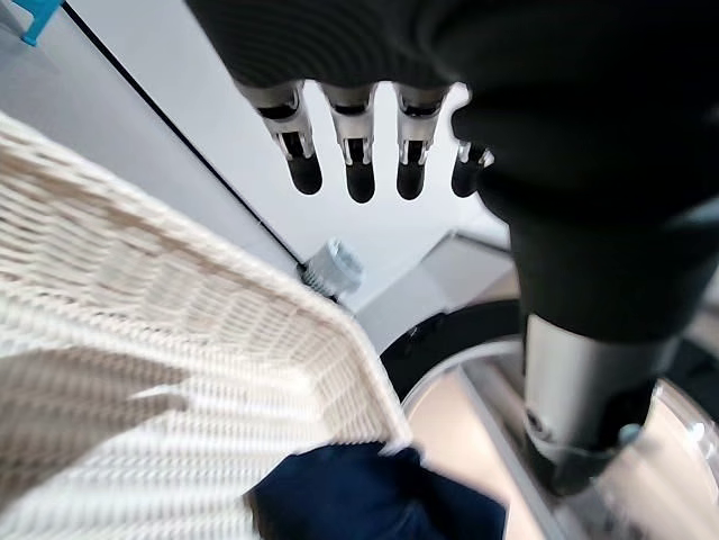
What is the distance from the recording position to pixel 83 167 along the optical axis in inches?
6.34

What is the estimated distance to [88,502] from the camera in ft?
0.489

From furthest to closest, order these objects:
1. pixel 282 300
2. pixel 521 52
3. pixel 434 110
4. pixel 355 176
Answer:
pixel 282 300 → pixel 355 176 → pixel 434 110 → pixel 521 52

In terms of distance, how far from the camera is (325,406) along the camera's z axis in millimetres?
311

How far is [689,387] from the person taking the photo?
0.988ft

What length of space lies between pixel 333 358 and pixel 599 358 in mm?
270

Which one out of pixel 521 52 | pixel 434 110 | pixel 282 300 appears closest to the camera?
pixel 521 52

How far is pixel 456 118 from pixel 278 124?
8.7 cm

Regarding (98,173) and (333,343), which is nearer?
(98,173)

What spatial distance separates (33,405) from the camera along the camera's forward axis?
0.507 feet

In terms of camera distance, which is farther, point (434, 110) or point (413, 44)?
point (434, 110)

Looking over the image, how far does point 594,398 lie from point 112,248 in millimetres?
219

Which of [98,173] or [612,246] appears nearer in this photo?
[612,246]

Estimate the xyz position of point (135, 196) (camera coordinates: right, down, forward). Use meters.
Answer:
(-0.118, -0.048, 0.179)

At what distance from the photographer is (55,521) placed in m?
0.136

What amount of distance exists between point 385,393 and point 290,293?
115 mm

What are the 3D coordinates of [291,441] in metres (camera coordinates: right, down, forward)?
(-0.058, 0.116, 0.269)

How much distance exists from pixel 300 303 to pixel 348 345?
69mm

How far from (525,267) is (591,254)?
0.51 inches

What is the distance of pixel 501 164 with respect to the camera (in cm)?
6.2

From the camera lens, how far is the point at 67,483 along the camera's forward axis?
0.148 metres

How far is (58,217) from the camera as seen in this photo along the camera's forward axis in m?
0.166

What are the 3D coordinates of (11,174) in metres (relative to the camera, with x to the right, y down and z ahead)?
(-0.150, -0.049, 0.147)
